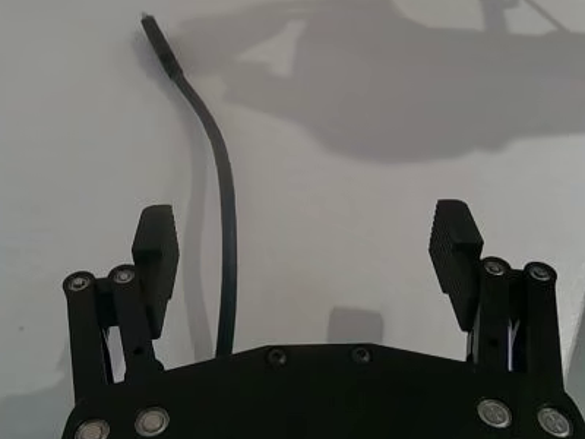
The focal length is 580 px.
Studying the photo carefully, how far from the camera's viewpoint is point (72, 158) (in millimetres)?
253

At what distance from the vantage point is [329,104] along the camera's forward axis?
0.838ft

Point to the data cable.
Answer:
(225, 231)

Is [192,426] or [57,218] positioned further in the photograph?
[57,218]

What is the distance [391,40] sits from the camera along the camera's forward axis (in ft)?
0.90

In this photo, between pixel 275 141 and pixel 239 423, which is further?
pixel 275 141

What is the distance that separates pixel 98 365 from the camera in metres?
0.14

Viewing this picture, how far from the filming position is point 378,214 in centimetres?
22.1

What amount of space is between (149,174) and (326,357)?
0.486 feet

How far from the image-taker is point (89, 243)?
22.9 centimetres

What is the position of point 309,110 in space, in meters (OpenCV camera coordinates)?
(0.008, -0.049, 0.254)

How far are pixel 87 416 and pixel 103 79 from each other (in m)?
0.20

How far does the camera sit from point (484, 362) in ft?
0.44

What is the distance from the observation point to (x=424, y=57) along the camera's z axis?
26.5cm

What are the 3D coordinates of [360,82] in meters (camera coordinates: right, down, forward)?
(0.031, -0.063, 0.261)

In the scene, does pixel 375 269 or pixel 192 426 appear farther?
pixel 375 269

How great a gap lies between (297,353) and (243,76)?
0.584 ft

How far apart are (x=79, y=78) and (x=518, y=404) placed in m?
0.25
